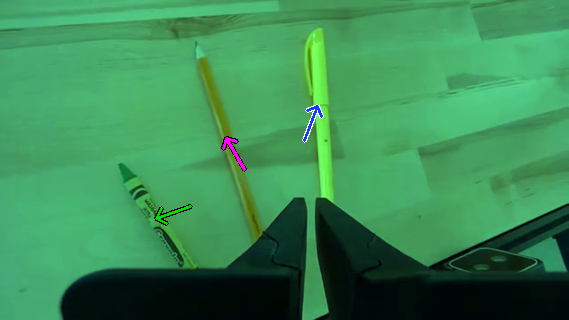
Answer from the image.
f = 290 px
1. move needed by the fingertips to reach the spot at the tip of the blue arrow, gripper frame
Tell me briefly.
You'd move 13 millimeters right, 20 millimeters up and 126 millimeters forward.
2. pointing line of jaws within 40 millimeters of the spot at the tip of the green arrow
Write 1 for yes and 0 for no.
0
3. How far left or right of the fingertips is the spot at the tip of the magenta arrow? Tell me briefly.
About 52 millimeters left.
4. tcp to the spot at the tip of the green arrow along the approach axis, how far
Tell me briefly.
I'd say 58 millimeters.
